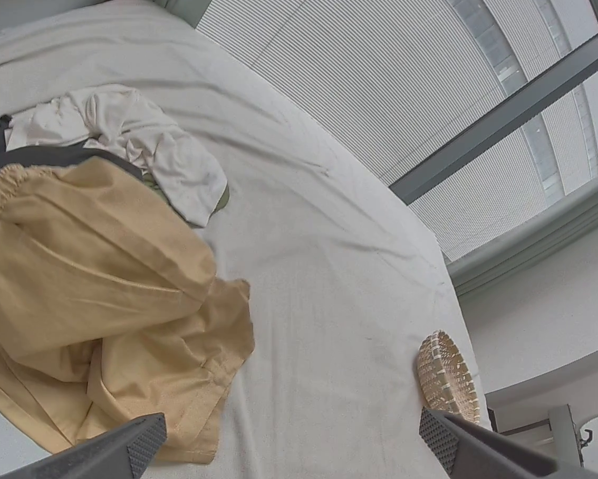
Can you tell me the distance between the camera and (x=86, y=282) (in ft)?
0.493

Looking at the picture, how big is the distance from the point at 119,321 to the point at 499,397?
247.7cm

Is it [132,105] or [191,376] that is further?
[132,105]

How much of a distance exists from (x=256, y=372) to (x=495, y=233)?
192.4 centimetres

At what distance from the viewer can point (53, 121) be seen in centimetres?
26.2

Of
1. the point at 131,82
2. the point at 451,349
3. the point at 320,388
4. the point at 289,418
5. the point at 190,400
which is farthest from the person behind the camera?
the point at 451,349

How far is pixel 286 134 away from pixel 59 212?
0.797 metres

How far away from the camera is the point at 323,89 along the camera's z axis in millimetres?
1241

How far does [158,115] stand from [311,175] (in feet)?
1.537

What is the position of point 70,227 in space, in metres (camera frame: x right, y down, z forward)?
(-0.147, -0.012, 0.145)

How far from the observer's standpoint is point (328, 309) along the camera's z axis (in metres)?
0.516

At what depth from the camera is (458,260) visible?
1.810 meters

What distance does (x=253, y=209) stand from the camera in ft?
1.745

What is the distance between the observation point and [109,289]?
6.37 inches

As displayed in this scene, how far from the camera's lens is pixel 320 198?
752 millimetres

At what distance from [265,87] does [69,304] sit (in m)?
1.072

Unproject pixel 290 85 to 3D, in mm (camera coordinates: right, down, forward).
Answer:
(-33, -726, 1218)

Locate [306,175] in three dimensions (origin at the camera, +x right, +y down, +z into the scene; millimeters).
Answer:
(20, -181, 767)

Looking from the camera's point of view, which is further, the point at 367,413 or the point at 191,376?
the point at 367,413

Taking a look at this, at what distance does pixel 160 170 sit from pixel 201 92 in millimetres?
391

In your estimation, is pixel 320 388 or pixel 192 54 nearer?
pixel 320 388

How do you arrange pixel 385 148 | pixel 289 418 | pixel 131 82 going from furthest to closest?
pixel 385 148, pixel 131 82, pixel 289 418

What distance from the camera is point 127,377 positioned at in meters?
0.195
